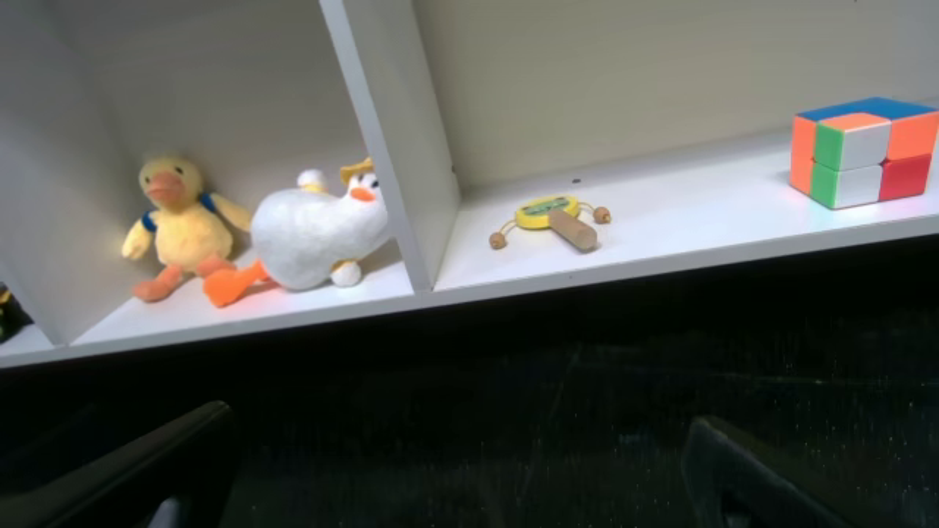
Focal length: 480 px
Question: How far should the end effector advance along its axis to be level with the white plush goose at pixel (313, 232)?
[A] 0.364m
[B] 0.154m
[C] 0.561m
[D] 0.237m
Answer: D

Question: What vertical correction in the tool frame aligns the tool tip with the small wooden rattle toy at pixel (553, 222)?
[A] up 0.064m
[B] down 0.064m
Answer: B

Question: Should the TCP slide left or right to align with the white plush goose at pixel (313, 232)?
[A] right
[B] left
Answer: B

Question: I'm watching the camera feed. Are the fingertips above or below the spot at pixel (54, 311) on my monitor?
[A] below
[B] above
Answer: A

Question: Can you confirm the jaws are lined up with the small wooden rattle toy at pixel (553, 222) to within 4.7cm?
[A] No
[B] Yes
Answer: A

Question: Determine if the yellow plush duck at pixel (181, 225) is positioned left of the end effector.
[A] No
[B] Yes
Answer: B

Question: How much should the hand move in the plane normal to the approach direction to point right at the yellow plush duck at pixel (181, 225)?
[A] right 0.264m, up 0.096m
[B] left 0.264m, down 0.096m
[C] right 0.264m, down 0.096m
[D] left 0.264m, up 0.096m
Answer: B

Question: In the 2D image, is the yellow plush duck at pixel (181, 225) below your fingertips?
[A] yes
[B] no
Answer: B

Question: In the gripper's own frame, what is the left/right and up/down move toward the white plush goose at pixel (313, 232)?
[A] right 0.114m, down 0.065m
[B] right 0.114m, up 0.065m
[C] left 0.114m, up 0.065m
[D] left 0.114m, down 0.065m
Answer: D

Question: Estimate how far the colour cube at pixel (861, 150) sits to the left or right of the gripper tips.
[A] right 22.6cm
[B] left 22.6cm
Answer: A

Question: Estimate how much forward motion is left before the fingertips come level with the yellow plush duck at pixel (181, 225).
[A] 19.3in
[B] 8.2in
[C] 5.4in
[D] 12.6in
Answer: D

